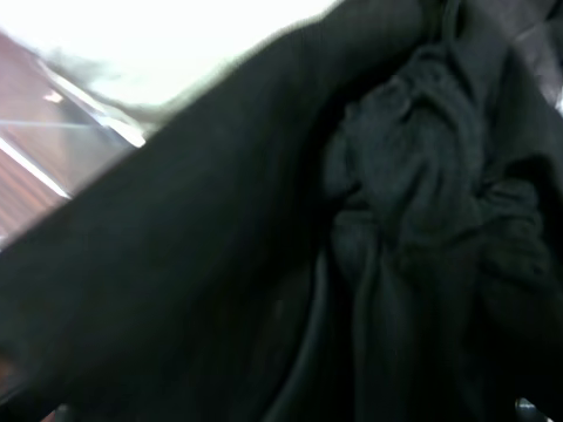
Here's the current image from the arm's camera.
Operator: Estimate the left/right move needed to align the gripper with the cream garment located at 146,50.
Robot: 6.0 centimetres to the left
Operator: In the image seen by the wrist camera, must the arm shift upward or downward to aim at the cream garment located at 146,50?
Robot: Up
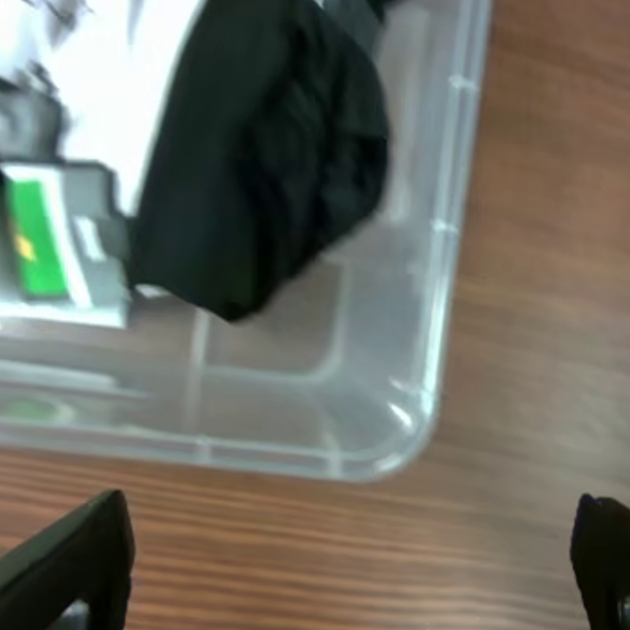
Operator: Estimate the left/right move needed to align the gripper with the black garment located at 267,174.
Robot: 3.5 centimetres to the left
Operator: In the image seen by the wrist camera, must the arm shift upward or downward to aim at the black garment located at 267,174?
Robot: Up
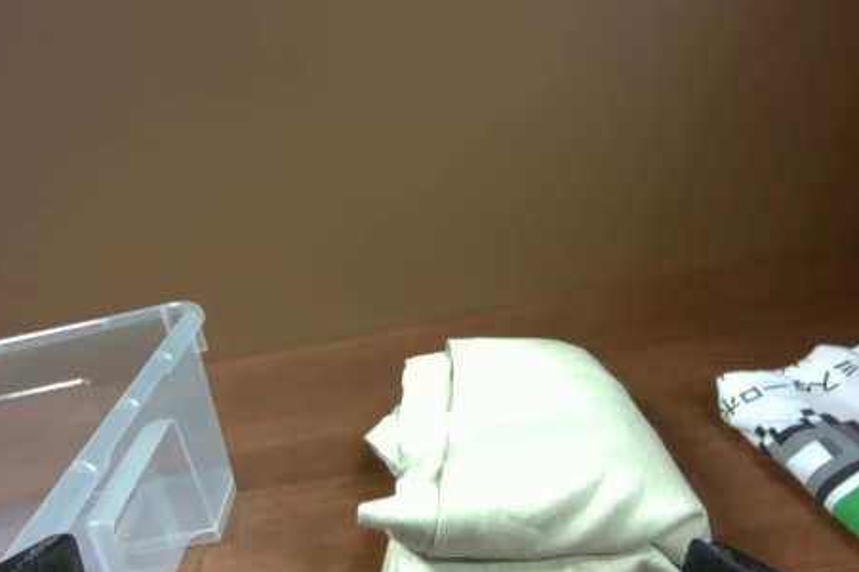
Operator: Estimate the left/right move needed to align the gripper with the cream garment located at 541,517.
Robot: 6.2 centimetres to the right
